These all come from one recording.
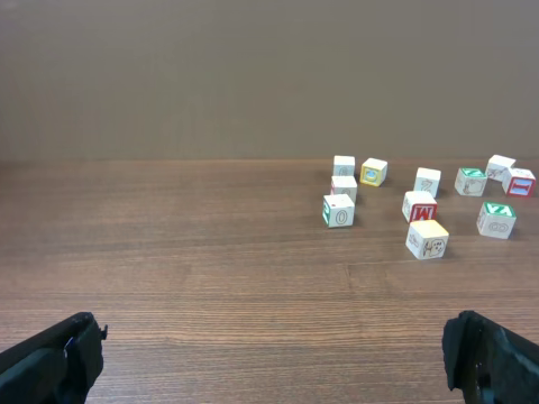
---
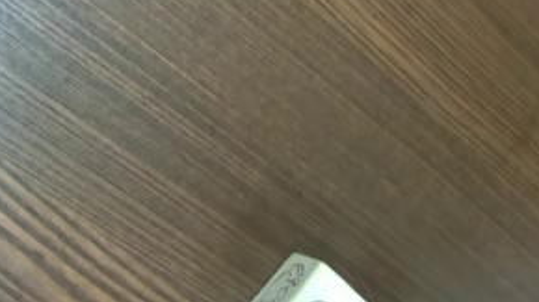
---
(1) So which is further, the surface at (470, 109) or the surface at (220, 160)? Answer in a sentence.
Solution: Of the surface at (470, 109) and the surface at (220, 160), the one farther from the camera is the surface at (470, 109).
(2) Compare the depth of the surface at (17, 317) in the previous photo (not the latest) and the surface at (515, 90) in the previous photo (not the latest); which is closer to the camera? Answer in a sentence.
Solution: In the comparison between the surface at (17, 317) in the previous photo (not the latest) and the surface at (515, 90) in the previous photo (not the latest), the closer to the camera is the surface at (17, 317) in the previous photo (not the latest).
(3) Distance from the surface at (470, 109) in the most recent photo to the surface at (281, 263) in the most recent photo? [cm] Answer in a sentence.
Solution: The estimated distance from the surface at (470, 109) in the most recent photo to the surface at (281, 263) in the most recent photo is 10.3 cm.
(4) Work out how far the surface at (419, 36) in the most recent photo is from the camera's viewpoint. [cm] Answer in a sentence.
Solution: Relative to the camera, the surface at (419, 36) in the most recent photo sits at a depth of 25.1 cm.
